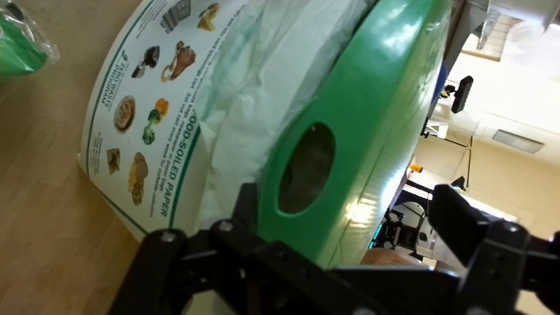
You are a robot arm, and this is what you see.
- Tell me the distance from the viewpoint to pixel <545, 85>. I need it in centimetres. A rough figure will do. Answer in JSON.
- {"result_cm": 268}
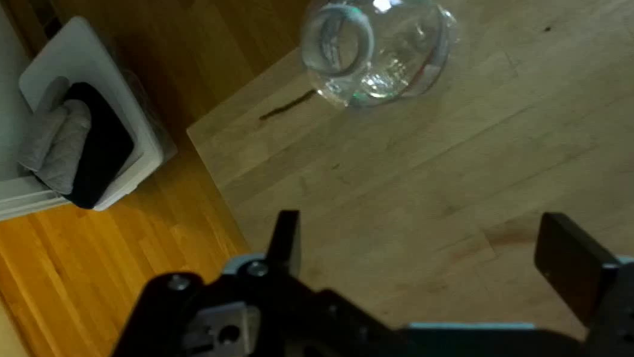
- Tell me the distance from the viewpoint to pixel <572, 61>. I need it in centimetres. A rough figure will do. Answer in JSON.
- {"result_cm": 30}
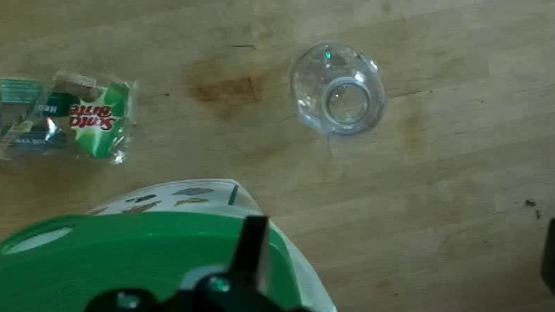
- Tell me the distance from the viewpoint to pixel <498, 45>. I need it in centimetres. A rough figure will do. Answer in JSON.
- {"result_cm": 48}
